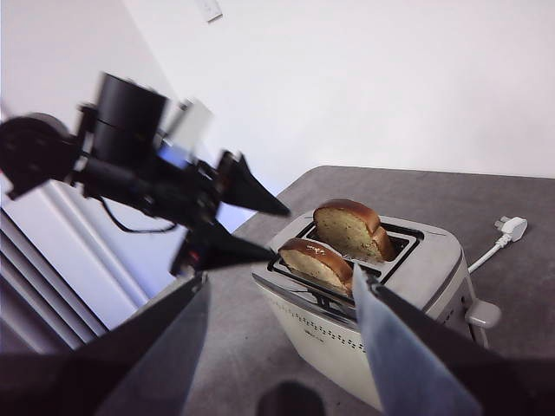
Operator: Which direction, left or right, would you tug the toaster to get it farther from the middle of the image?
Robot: right
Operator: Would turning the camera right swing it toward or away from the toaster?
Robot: toward
